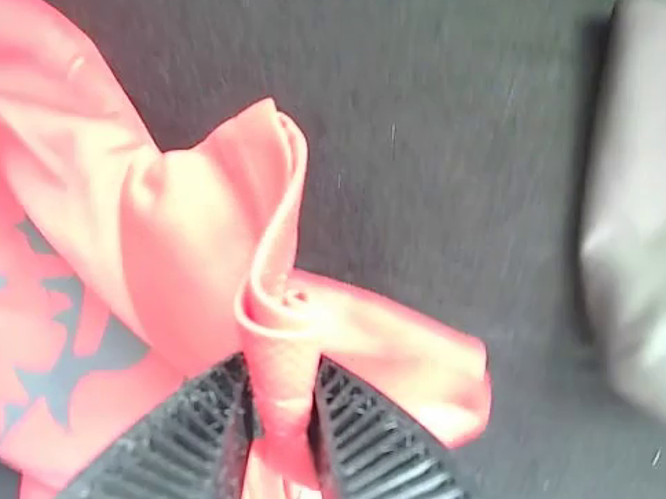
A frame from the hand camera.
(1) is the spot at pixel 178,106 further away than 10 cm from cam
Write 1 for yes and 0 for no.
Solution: 1
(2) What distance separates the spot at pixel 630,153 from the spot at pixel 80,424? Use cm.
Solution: 23.6 cm
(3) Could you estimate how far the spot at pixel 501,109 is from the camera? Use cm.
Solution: 26.1 cm
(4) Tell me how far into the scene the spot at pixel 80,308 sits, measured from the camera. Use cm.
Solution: 22.1 cm
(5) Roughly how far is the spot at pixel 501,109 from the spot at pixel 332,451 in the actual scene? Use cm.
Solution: 19.6 cm
